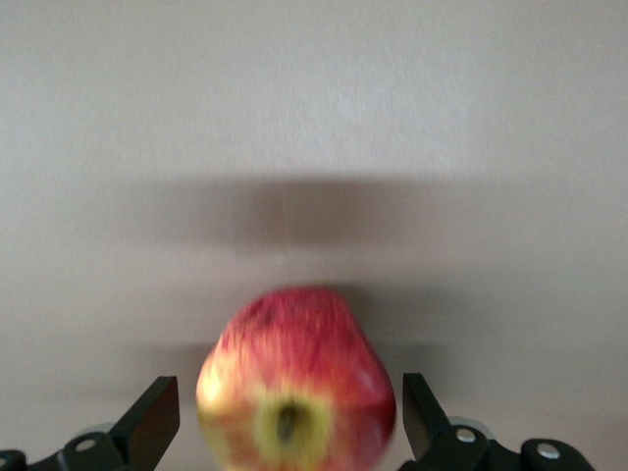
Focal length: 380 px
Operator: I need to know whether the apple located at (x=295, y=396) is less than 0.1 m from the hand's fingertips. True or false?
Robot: True.
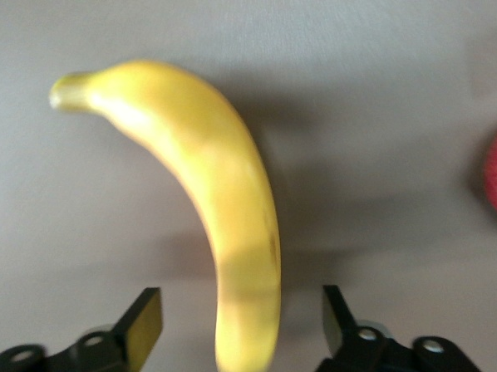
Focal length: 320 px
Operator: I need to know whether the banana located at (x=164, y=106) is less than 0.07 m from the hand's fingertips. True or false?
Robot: False.
